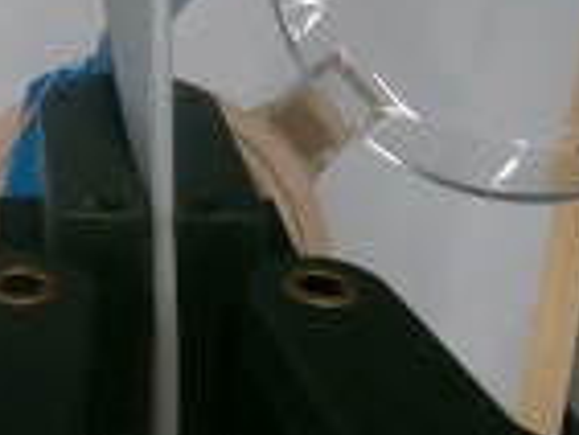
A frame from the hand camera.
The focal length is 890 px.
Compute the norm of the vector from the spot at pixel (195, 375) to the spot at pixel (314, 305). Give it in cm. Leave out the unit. 1.8
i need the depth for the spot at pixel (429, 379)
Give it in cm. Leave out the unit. 7.1
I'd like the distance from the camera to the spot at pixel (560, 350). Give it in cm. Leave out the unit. 32.9
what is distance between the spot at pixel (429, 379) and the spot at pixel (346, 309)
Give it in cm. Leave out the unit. 1.0
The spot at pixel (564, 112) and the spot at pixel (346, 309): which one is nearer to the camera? spot at pixel (346, 309)
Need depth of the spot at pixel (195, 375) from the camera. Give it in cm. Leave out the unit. 9.0
